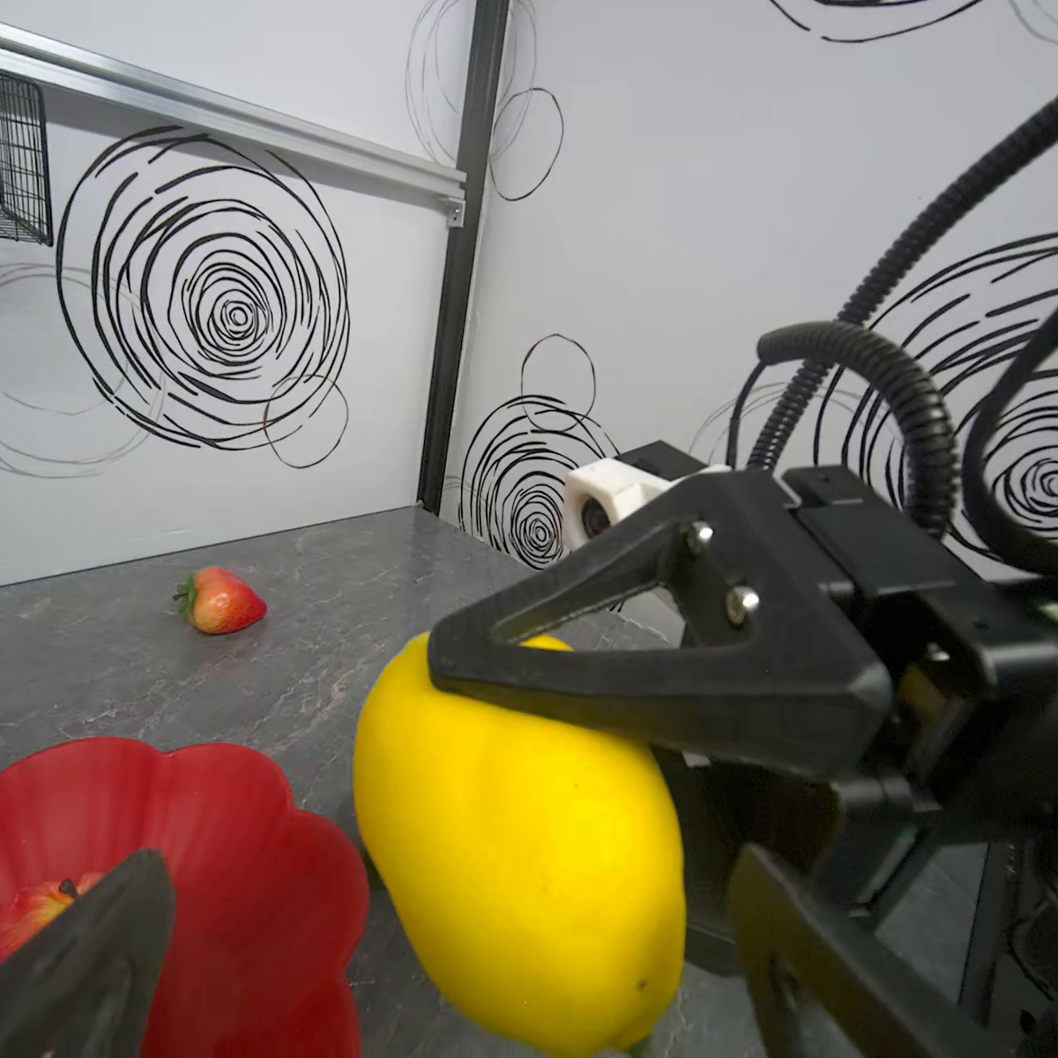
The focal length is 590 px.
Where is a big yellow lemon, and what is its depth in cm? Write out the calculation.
Location: (519, 852)
Edges: (353, 779), (684, 948)
Span in the image = sqrt((684 - 353)^2 + (948 - 779)^2) = 372 px
Actual span: about 7.3 cm
Depth = focal length * actual span / span in the image = 590 * 7.3 / 372 = 11.6 cm
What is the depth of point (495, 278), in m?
0.82
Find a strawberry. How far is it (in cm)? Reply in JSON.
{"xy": [222, 600], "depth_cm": 52.2}
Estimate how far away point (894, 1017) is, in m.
0.06
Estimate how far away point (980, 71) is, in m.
0.45
